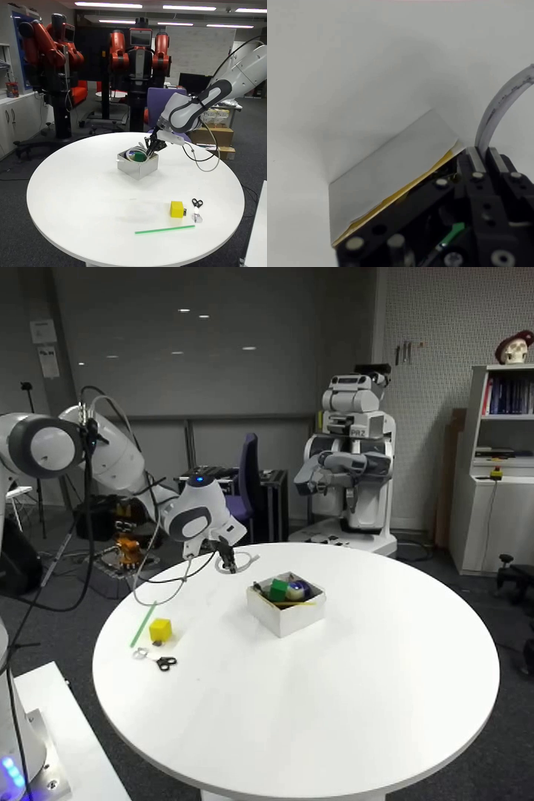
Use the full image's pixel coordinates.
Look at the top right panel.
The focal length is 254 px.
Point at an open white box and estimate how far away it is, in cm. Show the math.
Position in the image: (395, 157)
Endpoints: (329, 216), (449, 126)
Size in pixels = sqrt((449 - 329)**2 + (216 - 126)**2) = 150 px
True size ~ 17.1 cm
Depth = focal length * true size / size in pixels = 254 * 17.1 / 150 = 29.0 cm
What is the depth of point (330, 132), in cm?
30.6
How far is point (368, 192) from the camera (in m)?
0.281
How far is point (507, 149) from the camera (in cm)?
43.0
